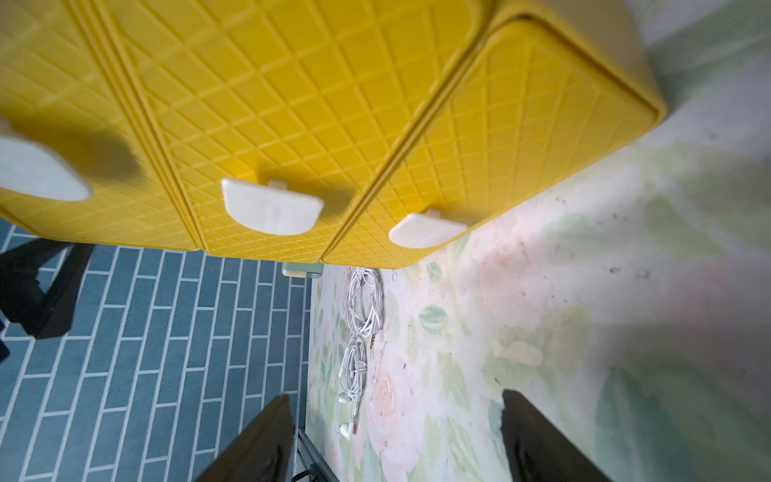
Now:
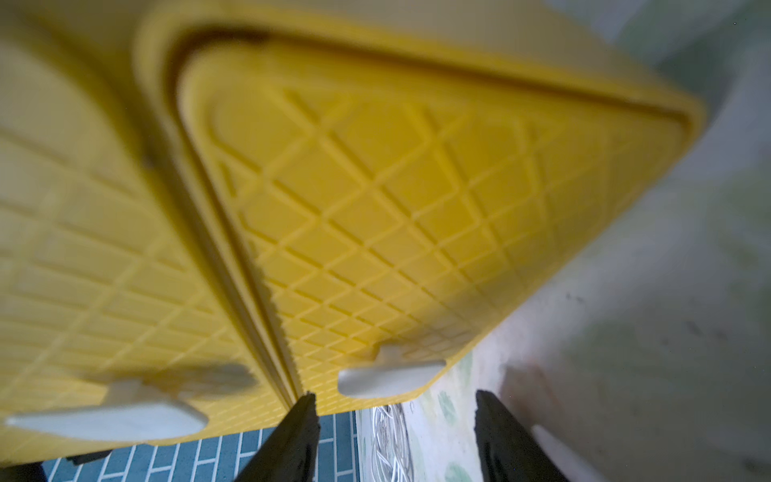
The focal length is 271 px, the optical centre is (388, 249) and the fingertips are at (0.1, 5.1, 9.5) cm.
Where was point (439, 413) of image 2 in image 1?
[425, 276]
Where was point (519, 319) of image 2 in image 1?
[518, 211]
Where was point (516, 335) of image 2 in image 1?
[512, 220]
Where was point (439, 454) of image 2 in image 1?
[417, 303]
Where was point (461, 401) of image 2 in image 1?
[449, 266]
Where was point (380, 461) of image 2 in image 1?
[352, 316]
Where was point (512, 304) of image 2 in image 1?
[521, 199]
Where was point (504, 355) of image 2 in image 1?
[497, 234]
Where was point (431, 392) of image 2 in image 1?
[421, 263]
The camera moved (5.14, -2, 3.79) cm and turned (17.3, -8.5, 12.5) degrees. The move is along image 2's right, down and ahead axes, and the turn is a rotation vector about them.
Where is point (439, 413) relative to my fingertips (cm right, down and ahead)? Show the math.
Match in image 1: (425, 276)
Lens distortion: small, but non-square pixels can throw off triangulation
Estimated depth ≈ 13.8 cm
Right of the camera ≈ 2.6 cm
Down from the camera ≈ 7.8 cm
Offset = (right, down, depth) − fingertips = (2.6, 7.8, 13.8) − (0.1, 5.1, 9.5) = (2.5, 2.7, 4.3) cm
Between the fingers? no
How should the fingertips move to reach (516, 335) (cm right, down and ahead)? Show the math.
Match in image 1: (512, 220)
Lens distortion: small, but non-square pixels can throw off triangulation
Estimated depth ≈ 8.3 cm
Right of the camera ≈ 3.9 cm
Down from the camera ≈ 2.4 cm
Offset = (right, down, depth) − fingertips = (3.9, 2.4, 8.3) − (0.1, 5.1, 9.5) = (3.8, -2.7, -1.2) cm
Between the fingers? no
